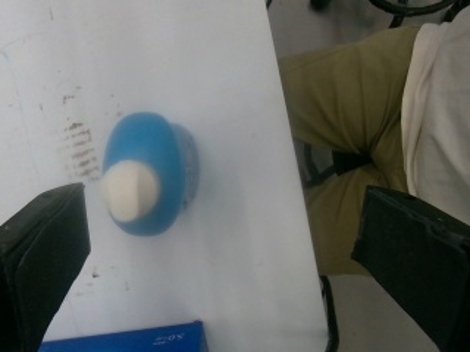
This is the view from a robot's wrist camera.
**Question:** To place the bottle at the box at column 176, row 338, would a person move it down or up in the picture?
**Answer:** down

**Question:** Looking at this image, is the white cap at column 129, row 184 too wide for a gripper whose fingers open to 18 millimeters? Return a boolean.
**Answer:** true

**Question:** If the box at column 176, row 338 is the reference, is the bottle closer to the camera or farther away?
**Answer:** closer

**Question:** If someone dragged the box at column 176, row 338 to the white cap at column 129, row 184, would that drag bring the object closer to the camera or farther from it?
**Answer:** closer

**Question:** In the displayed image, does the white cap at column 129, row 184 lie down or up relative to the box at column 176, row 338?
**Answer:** up

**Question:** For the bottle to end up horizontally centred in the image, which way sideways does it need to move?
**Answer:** right

